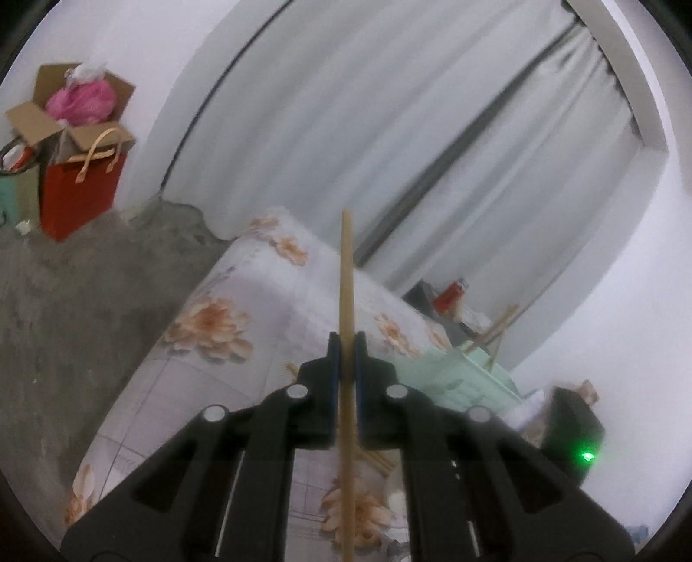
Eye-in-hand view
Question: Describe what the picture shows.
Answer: A dark gripper is holding a thin wooden stick upright over a table with a flower-patterned cover, with pale curtains and some bags and boxes on the floor in the background.

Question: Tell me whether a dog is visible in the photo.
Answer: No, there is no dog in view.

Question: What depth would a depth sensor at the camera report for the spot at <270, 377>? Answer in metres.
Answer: approximately 0.26 meters

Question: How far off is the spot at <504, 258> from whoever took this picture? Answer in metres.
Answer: approximately 1.32 meters

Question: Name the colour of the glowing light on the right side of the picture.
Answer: Bright green

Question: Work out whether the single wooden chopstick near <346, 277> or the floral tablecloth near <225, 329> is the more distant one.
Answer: the floral tablecloth

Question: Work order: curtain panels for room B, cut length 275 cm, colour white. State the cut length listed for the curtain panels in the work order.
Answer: The cut length listed is 275 cm.

